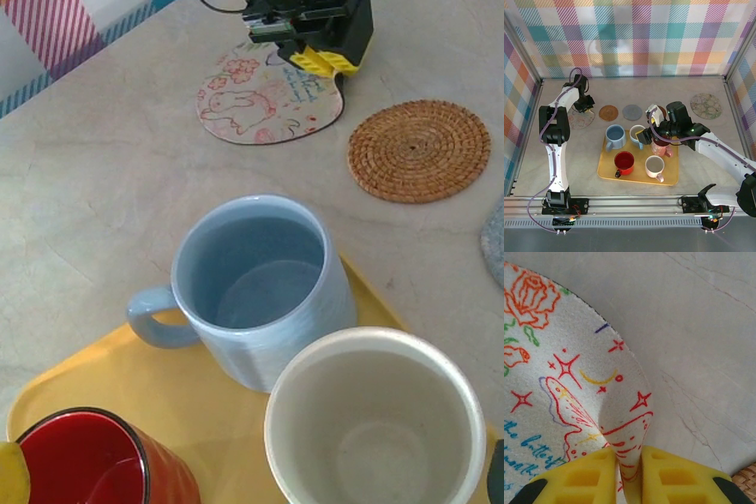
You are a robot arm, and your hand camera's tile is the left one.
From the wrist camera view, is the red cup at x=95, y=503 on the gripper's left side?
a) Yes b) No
a)
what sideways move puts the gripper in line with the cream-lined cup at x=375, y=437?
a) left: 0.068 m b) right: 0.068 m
b)
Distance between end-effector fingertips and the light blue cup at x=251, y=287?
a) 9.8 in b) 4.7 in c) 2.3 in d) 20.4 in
a)
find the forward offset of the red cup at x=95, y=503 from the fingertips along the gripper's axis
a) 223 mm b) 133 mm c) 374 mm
b)
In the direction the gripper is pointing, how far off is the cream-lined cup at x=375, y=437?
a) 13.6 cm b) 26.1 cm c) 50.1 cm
a)
